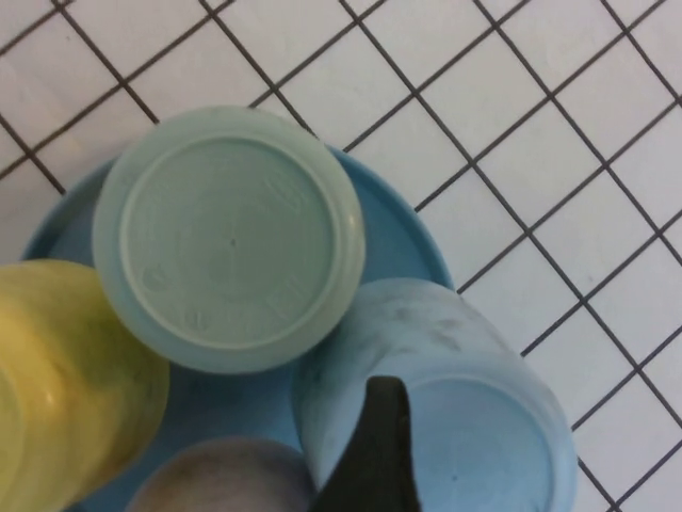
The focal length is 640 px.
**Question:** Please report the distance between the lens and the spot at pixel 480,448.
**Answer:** 0.141 metres.

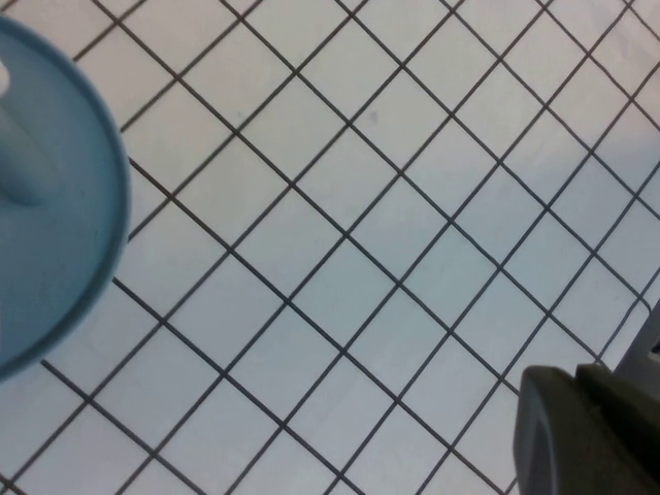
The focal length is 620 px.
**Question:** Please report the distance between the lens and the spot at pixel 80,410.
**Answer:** 0.304 metres.

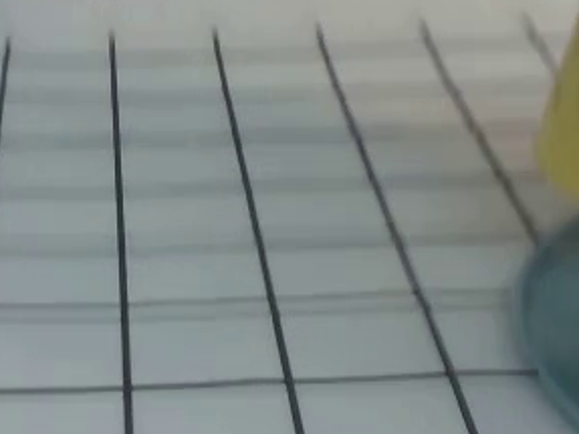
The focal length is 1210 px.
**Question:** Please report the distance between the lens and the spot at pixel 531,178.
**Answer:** 0.494 metres.

